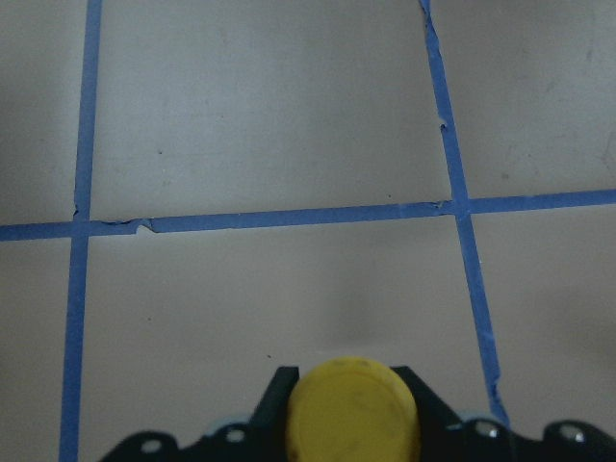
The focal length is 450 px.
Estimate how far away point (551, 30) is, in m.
0.329
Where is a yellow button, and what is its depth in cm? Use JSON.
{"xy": [351, 406], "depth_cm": 13.0}
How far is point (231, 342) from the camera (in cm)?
26.1
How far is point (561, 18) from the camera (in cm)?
33.3
